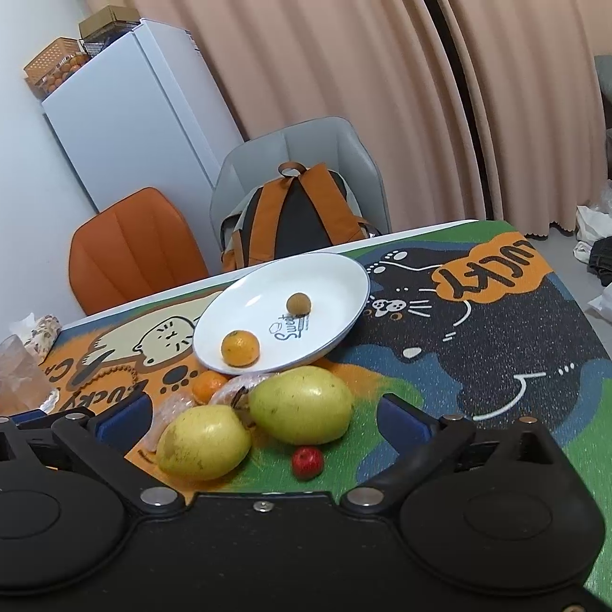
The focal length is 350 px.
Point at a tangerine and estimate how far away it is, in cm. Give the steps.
Location: (240, 347)
Edges: (220, 349), (259, 349)
Size in pixels = 259 − 220 = 39 px
True size ≈ 4.0 cm
Distance from the camera = focal length × true size / size in pixels = 350 × 4.0 / 39 = 35.9 cm
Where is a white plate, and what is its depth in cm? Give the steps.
Location: (342, 278)
Edges: (193, 338), (369, 291)
Size in pixels = √((369 − 193)² + (338 − 291)²) = 182 px
True size ≈ 20.0 cm
Distance from the camera = focal length × true size / size in pixels = 350 × 20.0 / 182 = 38.5 cm
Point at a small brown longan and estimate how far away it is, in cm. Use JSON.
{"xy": [299, 302], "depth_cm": 39.7}
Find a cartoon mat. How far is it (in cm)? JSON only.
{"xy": [488, 339], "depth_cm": 26.8}
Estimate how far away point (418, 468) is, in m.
0.07
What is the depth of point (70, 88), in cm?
93.4
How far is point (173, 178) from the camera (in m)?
1.12
